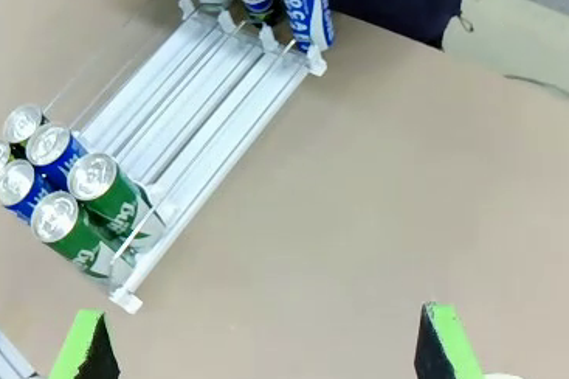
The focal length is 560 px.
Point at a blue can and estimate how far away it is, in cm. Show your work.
Location: (306, 2)
Edges: (289, 18), (328, 6)
Apparent size = √((328 - 289)² + (18 - 6)²) = 41 px
Physical size ≈ 4.9 cm
Distance = focal length · physical size / apparent size = 560 · 4.9 / 41 = 66.9 cm
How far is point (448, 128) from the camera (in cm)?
62.1
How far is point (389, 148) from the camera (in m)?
0.623
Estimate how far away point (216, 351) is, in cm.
54.0
